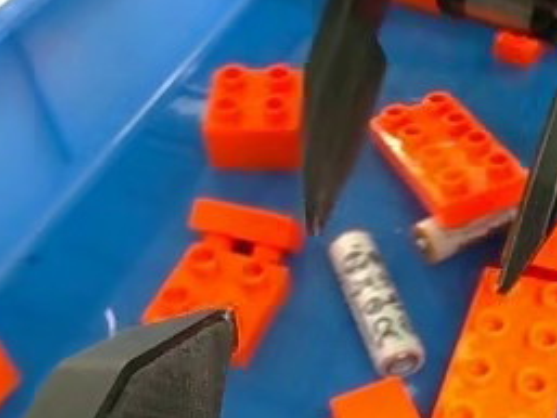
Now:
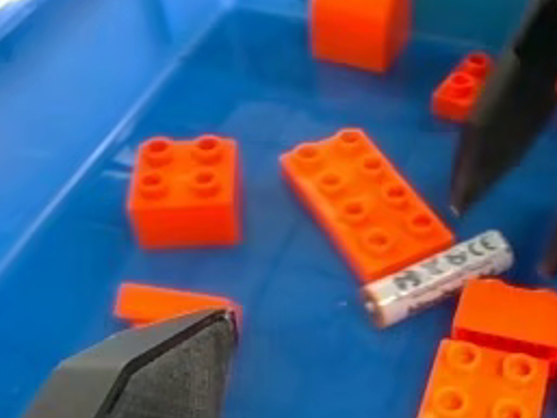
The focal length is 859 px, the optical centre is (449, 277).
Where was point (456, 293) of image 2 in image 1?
[505, 225]
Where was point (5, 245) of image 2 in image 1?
[89, 157]
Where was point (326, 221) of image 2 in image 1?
[387, 151]
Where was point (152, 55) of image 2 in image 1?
out of view
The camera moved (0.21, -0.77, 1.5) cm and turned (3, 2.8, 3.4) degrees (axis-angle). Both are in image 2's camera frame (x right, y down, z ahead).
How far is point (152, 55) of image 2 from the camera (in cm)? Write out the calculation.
In image 1: out of view, so can't triangulate
Depth by eye ≈ 31.5 cm
